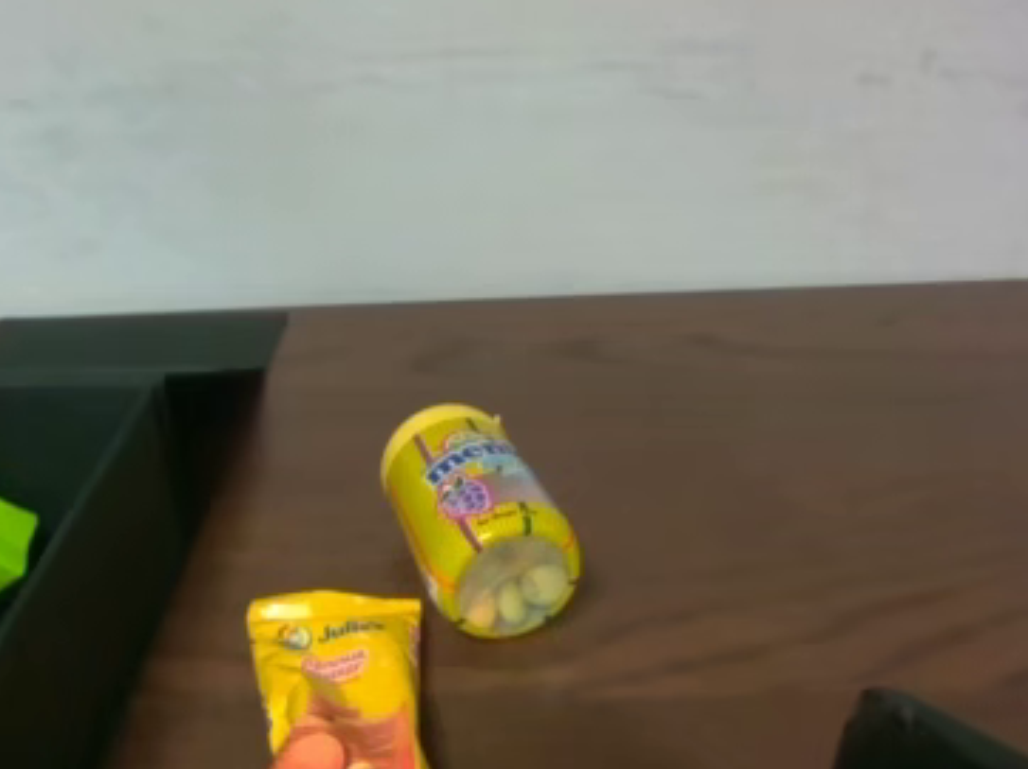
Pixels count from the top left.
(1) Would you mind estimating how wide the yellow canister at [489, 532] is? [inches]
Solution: 2.1 inches
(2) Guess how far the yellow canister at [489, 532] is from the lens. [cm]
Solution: 31.1 centimetres
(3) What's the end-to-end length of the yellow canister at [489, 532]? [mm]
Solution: 95 millimetres
